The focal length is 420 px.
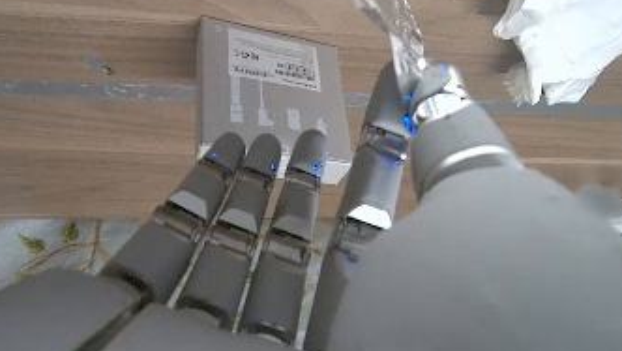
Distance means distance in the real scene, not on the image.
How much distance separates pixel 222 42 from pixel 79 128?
7.53 inches

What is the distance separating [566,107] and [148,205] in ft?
1.66

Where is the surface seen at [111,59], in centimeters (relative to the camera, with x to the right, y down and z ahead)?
(-15.8, -8.3, 33.8)

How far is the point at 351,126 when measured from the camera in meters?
0.44

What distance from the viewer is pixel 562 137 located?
50.9 centimetres

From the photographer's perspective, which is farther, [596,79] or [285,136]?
[596,79]

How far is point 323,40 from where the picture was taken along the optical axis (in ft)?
1.13

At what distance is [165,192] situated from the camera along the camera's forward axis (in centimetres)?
52.9

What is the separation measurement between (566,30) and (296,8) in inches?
8.19

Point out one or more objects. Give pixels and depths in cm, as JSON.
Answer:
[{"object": "napkin", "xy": [598, 12], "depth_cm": 33.7}, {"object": "small white flat box", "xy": [274, 89], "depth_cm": 30.6}]

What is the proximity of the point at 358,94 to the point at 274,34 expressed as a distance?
0.355 ft

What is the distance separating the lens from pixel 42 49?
32.3cm

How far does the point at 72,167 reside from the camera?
18.13 inches

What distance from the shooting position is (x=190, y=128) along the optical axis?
421 mm

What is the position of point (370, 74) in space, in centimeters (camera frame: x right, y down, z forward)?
(5.1, -8.0, 38.4)

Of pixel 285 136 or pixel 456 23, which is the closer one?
pixel 285 136

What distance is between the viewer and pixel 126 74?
35.3cm

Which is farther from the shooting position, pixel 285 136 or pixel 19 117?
pixel 19 117
